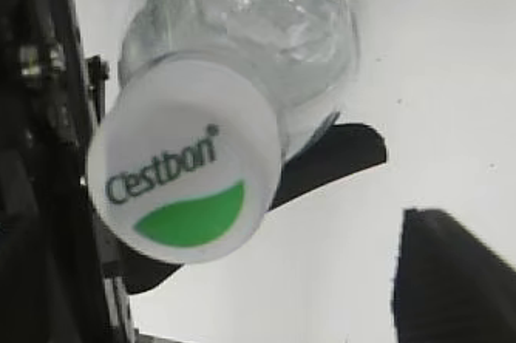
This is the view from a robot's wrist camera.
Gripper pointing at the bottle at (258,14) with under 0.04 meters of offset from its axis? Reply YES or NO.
YES

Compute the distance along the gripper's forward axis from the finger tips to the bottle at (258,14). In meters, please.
Roughly 0.064 meters ahead of the tips.

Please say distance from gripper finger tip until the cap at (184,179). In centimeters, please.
It's 1.5 centimeters.

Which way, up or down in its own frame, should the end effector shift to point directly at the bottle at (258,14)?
It's up.

